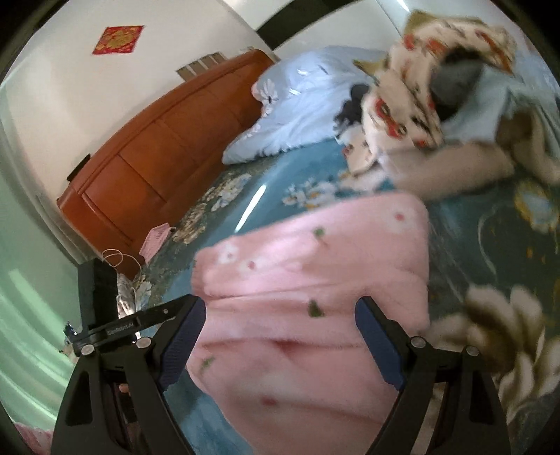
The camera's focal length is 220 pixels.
Let me know the depth of the wooden headboard seen at column 158, row 147. I need it in cm.
=> Close to 90 cm.
Let me know the depth of the spot at pixel column 435, row 248. I need it in cm.
=> Close to 18 cm.
Let me know the depth of the spot at pixel column 432, row 212. I need it in cm.
=> Close to 21 cm.
Let me know the depth of the spot at pixel column 323, row 107. I need it in cm.
=> Close to 62 cm.
